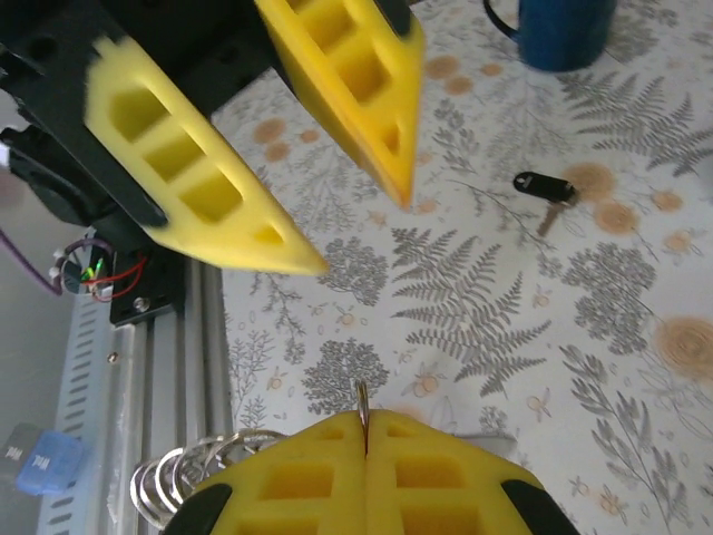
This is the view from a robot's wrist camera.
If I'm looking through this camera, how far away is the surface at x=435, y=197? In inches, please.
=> 15
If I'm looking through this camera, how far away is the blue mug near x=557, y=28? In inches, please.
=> 15
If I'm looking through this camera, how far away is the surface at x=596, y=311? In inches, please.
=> 12
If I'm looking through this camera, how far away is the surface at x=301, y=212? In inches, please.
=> 16
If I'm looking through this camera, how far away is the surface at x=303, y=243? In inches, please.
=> 4
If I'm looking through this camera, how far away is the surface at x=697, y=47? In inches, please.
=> 16
